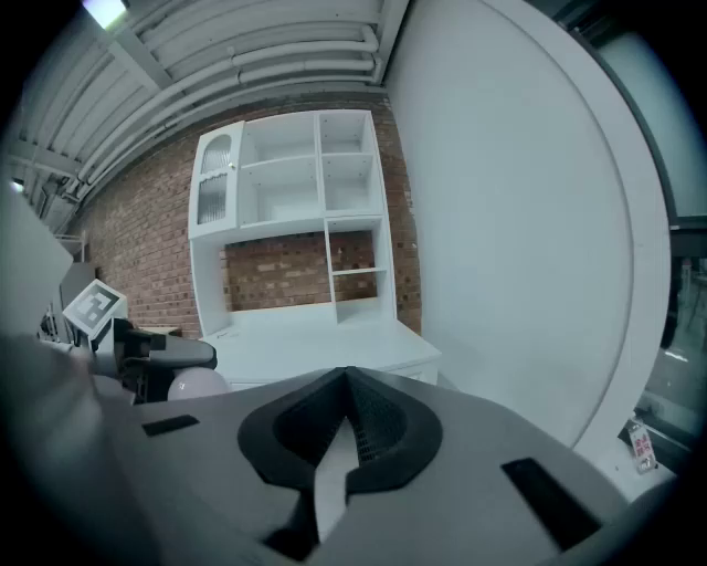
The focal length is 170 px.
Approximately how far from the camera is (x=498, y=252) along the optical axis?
1.646 feet

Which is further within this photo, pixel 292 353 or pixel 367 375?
pixel 292 353

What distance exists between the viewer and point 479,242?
0.587 meters

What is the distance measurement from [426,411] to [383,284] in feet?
2.668

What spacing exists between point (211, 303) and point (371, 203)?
108.1cm

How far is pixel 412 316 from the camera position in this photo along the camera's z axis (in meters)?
1.140

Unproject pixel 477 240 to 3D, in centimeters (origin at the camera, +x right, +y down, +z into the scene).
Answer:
(52.6, -18.1, 59.8)

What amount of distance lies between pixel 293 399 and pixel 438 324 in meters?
1.066

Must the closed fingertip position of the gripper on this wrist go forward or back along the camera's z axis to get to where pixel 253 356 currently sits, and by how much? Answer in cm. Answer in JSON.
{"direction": "forward", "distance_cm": 39.6}

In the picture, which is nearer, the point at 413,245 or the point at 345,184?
the point at 345,184

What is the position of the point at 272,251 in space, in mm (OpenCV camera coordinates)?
(-516, -203, 994)

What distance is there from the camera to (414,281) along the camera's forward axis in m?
1.119

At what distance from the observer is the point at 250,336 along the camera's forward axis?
2.250 feet

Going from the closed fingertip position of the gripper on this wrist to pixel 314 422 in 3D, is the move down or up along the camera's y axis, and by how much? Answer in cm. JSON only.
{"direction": "down", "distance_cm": 1.8}

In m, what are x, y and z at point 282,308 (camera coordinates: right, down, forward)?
(-0.430, 0.156, 0.961)

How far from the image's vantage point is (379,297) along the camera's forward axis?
960mm

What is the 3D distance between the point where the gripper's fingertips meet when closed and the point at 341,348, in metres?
0.463

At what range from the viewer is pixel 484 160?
18.17 inches

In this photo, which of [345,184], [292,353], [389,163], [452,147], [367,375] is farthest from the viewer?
[389,163]

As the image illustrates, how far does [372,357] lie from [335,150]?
1.209 m

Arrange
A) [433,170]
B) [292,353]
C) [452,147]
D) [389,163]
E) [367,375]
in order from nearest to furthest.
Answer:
1. [367,375]
2. [292,353]
3. [452,147]
4. [433,170]
5. [389,163]

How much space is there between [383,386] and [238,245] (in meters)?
1.218

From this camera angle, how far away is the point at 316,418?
7.1cm

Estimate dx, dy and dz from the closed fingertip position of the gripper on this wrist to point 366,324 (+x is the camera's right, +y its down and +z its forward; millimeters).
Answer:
(66, 134, 636)

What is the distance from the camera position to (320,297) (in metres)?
1.048

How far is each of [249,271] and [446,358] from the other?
1.347 metres
